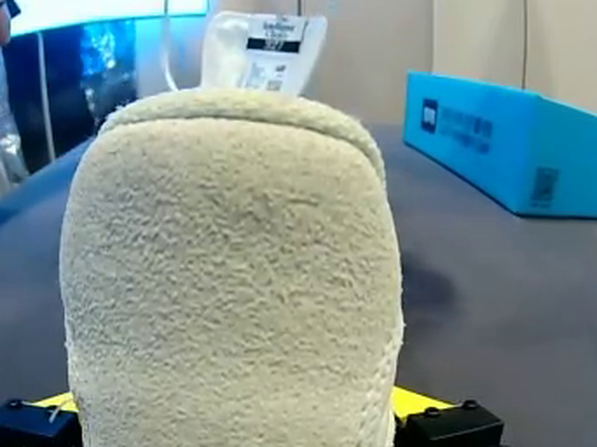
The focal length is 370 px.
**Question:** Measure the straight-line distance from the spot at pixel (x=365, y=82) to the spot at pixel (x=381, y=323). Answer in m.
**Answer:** 1.9 m

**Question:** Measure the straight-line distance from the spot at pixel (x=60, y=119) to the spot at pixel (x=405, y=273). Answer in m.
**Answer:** 2.0 m

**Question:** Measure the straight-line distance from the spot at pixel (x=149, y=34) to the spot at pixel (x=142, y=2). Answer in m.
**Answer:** 0.3 m

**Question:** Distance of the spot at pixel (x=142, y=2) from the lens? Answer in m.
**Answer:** 1.4 m

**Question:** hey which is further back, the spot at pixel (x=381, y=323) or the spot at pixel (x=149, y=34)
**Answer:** the spot at pixel (x=149, y=34)

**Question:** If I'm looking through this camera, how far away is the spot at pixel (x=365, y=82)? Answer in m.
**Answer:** 1.8 m

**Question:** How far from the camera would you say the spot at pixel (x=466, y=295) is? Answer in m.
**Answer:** 0.2 m

